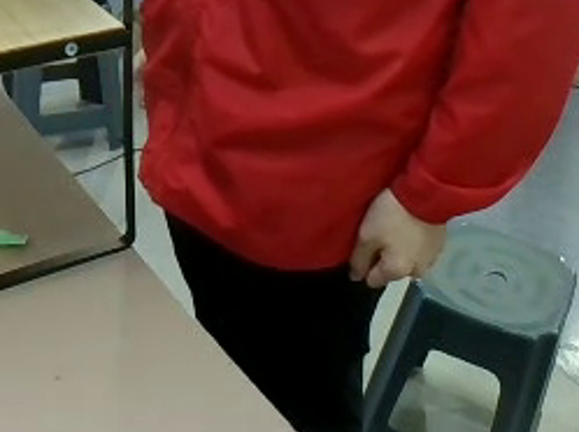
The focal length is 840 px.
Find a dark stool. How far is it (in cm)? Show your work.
Pixel: (473, 349)
Opposite edges: (385, 342), (543, 396)
Apparent span = √((543 − 385)² + (396 − 342)²) = 167 px
Physical span ≈ 27.3 cm
Distance from the camera = focal length × physical span / apparent span = 840 × 27.3 / 167 = 137.3 cm
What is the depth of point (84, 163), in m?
2.29
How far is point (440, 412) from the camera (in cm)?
156.2
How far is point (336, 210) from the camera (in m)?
0.70
